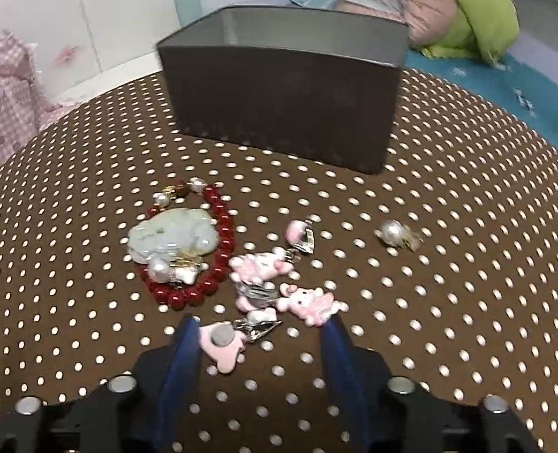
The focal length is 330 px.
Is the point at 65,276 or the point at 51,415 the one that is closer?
the point at 51,415

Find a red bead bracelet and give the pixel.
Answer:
[220,260]

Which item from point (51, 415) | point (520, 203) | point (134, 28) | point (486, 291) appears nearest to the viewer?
point (51, 415)

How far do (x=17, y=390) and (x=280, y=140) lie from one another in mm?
201

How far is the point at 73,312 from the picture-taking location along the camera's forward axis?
13.6 cm

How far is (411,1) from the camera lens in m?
0.879

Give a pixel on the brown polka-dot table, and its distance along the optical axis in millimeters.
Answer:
(475, 266), 144 millimeters

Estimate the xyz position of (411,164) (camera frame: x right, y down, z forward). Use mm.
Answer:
(82, -39, 191)

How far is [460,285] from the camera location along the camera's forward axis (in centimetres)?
13.8

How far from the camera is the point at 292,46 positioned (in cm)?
14.7

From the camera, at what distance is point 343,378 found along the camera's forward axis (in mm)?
83

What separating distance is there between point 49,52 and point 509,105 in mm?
1649

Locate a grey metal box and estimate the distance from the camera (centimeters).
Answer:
(281,90), 16.6 centimeters

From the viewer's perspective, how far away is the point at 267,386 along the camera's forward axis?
115 mm

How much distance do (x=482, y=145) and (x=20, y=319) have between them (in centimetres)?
31.6

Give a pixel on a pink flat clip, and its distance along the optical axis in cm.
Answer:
(220, 345), 12.3 cm

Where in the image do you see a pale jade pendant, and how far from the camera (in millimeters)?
(171,234), 150 millimeters

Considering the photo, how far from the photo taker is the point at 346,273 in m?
0.146

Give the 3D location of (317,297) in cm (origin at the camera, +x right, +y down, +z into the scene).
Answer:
(1.6, 3.0, 13.6)

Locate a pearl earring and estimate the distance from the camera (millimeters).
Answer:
(394, 231), 149 millimeters

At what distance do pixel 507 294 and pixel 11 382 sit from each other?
25.0 cm

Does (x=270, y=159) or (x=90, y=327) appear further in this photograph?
(x=270, y=159)

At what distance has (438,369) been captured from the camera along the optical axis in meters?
0.114
